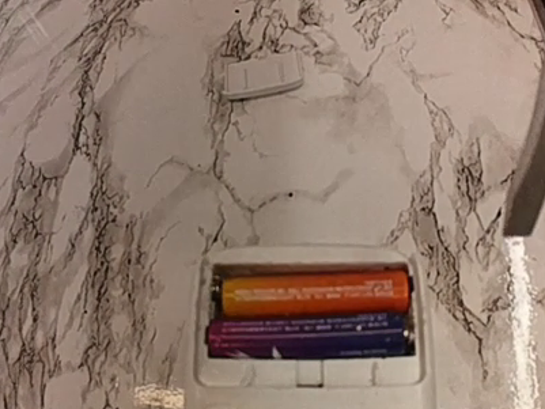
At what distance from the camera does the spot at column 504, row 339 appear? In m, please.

Around 0.178 meters.

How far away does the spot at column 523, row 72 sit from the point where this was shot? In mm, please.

Around 245 millimeters.

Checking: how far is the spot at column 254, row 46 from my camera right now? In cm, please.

Around 29.8 centimeters.

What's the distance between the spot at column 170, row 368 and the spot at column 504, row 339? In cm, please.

Around 15.3 centimeters.

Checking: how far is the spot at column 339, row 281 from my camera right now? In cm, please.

Around 10.1 centimeters.

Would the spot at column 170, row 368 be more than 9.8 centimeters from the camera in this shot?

Yes.

